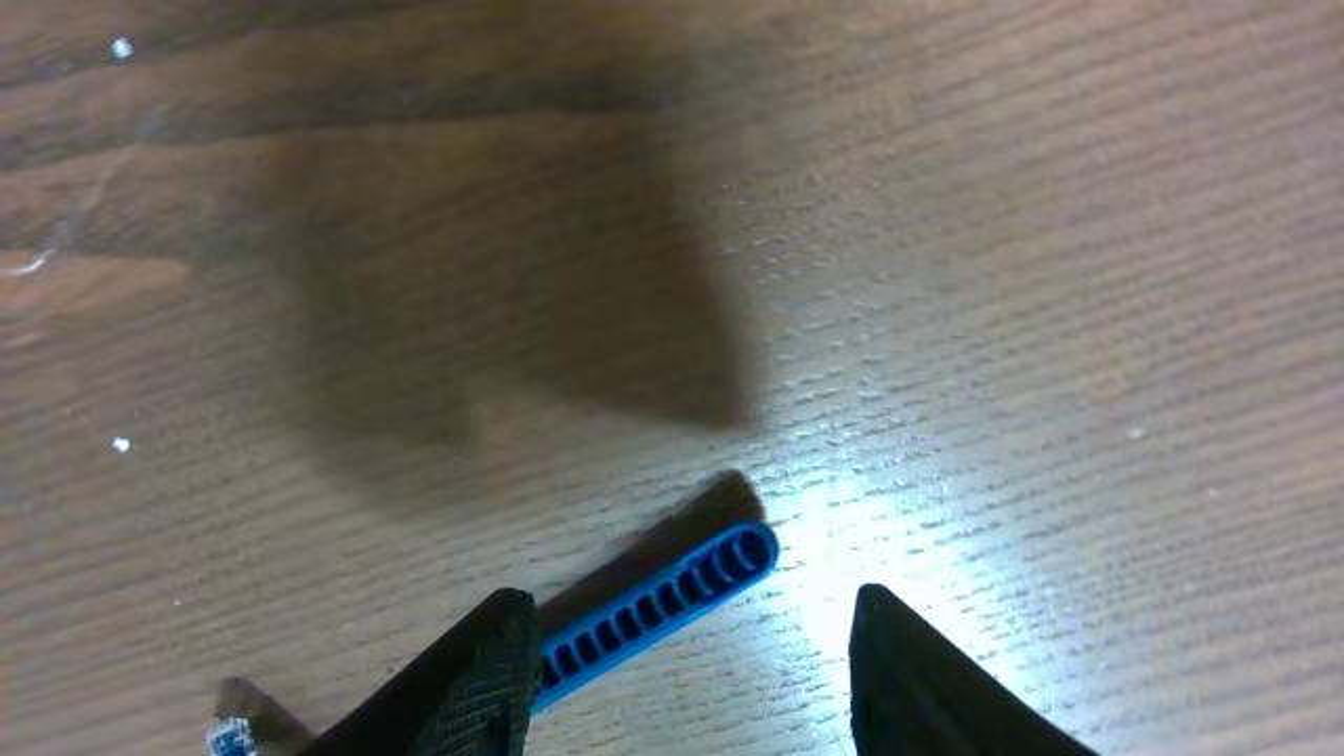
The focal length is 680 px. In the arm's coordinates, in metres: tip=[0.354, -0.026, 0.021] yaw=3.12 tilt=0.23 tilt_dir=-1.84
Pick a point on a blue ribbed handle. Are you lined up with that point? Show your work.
Blue ribbed handle: pixel (729, 559)
Going straight down, the gripper lands at: (662, 521)
Error right in the picture ~ 0.012 m
Error up in the picture ~ -0.005 m
Picture right, in the arm's axes = (cos(yaw), sin(yaw)) = (cos(3.12), sin(3.12)) = (-1.000, 0.022)
Picture up, in the arm's axes = (-sin(yaw), cos(yaw)) = (-0.022, -1.000)
Move = error right * picture right + error up * picture up = 0.012 * (-1.000, 0.022) + (-0.005) * (-0.022, -1.000) = (-0.012, 0.005) m
Goal = tip + move = (0.354, -0.026) + (-0.012, 0.005) = (0.342, -0.021) m
Length of the move = sqrt((-0.012)**2 + 0.005**2) = 0.013 m
Lined up (within 0.02 m)? 0.013 < 0.02, so yes
